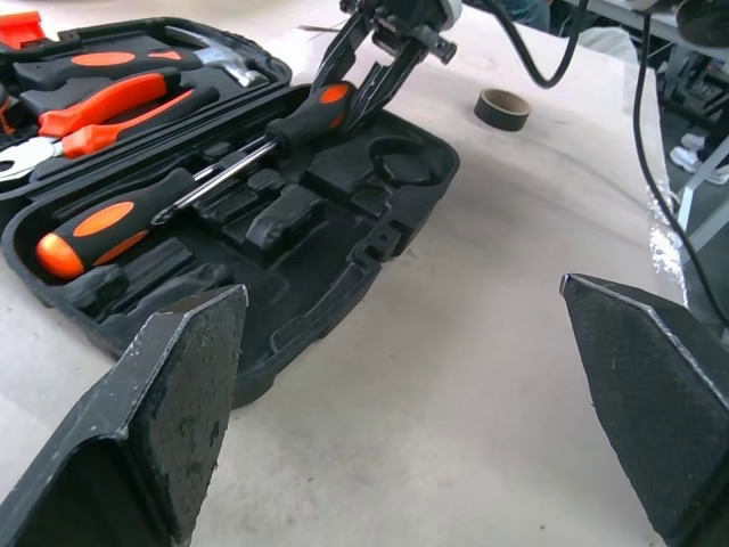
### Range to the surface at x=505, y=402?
0.208 m.

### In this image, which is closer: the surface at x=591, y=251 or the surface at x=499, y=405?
The surface at x=499, y=405.

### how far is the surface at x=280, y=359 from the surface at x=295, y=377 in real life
0.028 m.

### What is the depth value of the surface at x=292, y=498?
0.161 m.

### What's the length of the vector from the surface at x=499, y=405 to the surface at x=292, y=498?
0.101 m.

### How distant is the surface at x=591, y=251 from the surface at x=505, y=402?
0.155 m.

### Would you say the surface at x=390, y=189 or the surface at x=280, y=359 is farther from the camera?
The surface at x=390, y=189.

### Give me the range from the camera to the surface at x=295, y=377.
0.194 m.

